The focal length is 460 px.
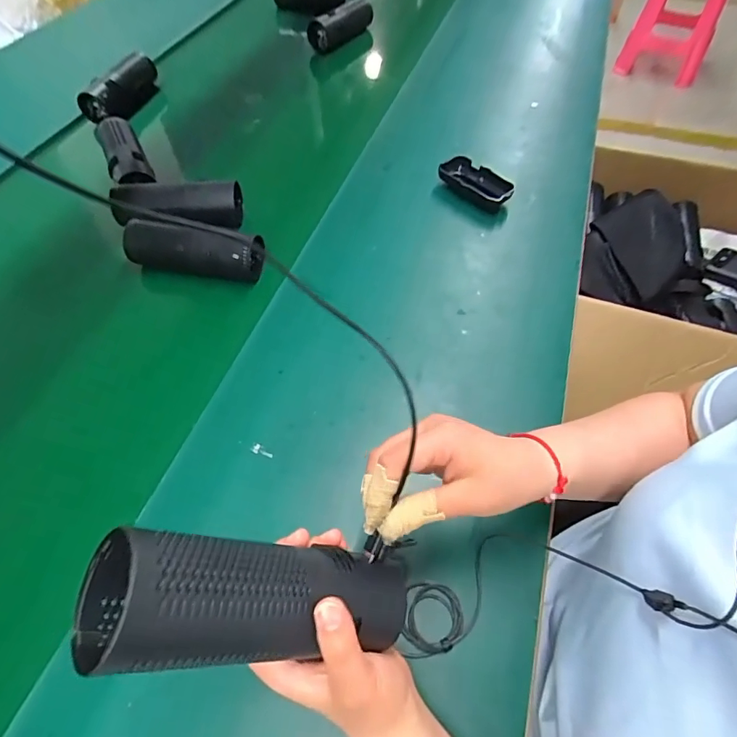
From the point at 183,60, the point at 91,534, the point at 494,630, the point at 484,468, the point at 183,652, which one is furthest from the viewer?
the point at 183,60

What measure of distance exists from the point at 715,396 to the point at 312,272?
1.271ft

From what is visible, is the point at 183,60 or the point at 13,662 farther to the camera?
the point at 183,60

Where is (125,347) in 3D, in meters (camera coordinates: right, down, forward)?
(-0.282, -0.024, 0.532)

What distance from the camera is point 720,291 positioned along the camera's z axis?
773 mm

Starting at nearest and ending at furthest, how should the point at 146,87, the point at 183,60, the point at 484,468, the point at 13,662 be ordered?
the point at 484,468
the point at 13,662
the point at 146,87
the point at 183,60

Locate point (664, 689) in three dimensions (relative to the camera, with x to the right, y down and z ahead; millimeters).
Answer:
(140, 152, 217)

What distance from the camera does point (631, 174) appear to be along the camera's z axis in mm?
906

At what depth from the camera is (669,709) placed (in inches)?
8.26

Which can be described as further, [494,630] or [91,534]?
[91,534]

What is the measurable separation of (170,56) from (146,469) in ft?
4.013

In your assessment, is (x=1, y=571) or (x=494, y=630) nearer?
(x=494, y=630)

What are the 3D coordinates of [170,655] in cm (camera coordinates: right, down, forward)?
(-8.0, 11.6, 18.4)

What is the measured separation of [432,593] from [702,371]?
1.636 ft

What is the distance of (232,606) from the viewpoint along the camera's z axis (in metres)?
0.206

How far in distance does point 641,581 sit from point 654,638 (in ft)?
0.101

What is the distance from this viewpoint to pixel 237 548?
0.227 m

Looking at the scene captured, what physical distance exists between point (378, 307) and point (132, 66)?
2.462 feet

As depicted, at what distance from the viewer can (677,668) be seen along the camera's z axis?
217 mm

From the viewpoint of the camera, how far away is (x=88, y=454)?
0.531 meters

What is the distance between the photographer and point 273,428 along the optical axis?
0.459 metres

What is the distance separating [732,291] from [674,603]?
75.1cm

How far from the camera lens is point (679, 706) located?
207 mm
